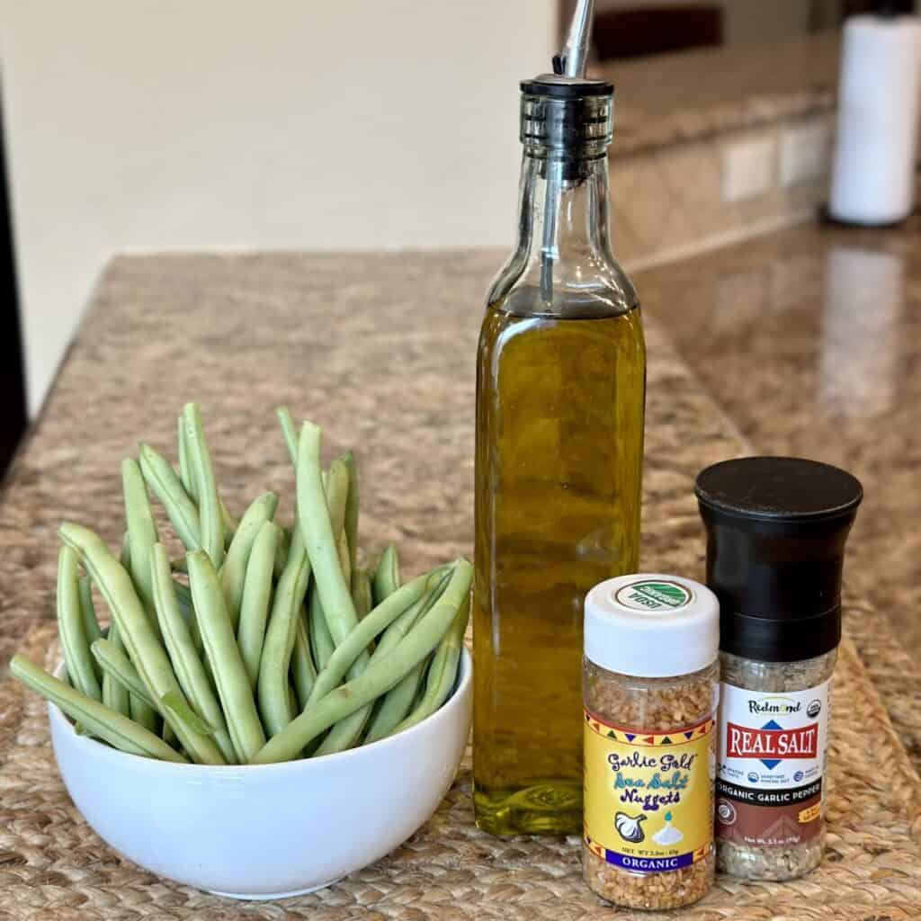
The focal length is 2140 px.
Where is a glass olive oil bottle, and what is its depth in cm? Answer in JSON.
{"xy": [550, 461], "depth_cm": 72.8}
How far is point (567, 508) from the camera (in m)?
0.731
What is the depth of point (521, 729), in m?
0.751
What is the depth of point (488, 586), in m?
0.740
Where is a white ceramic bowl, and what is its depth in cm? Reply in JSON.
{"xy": [265, 804], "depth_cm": 68.0}
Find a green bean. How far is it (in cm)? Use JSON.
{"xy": [341, 552], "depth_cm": 75.9}
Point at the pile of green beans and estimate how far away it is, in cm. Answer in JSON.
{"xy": [245, 617], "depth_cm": 72.4}
